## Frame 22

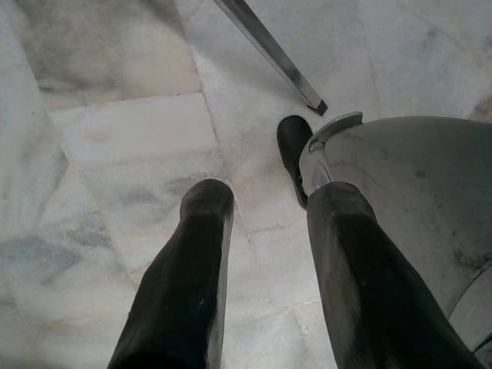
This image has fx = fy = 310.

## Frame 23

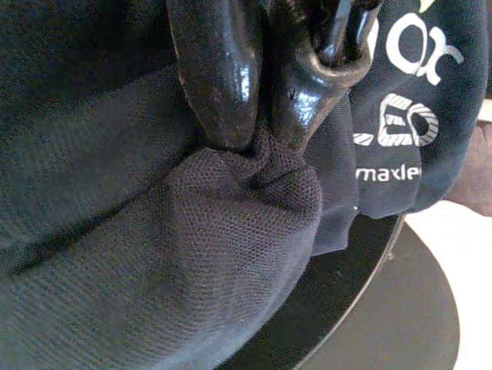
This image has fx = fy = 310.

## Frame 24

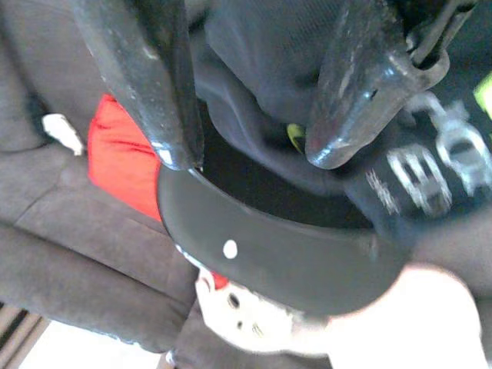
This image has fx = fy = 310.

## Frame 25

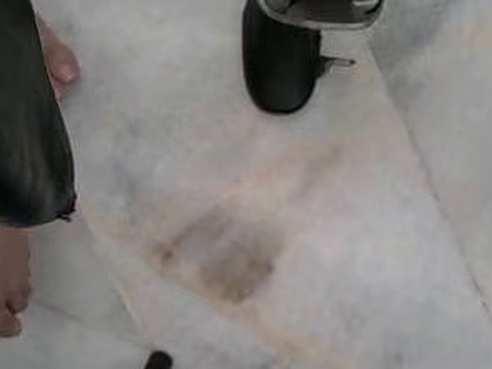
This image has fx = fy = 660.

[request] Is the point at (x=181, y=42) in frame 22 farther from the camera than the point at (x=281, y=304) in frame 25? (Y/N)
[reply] N.
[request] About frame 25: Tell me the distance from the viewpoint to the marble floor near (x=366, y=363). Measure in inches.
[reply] 24.1
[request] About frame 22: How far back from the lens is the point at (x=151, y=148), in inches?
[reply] 22.2
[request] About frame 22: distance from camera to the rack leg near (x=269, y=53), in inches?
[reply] 13.4
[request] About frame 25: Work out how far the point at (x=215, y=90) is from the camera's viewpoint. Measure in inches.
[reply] 24.0
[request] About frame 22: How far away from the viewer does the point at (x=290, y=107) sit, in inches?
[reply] 21.6
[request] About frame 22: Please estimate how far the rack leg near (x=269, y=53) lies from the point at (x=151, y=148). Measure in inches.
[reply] 12.3
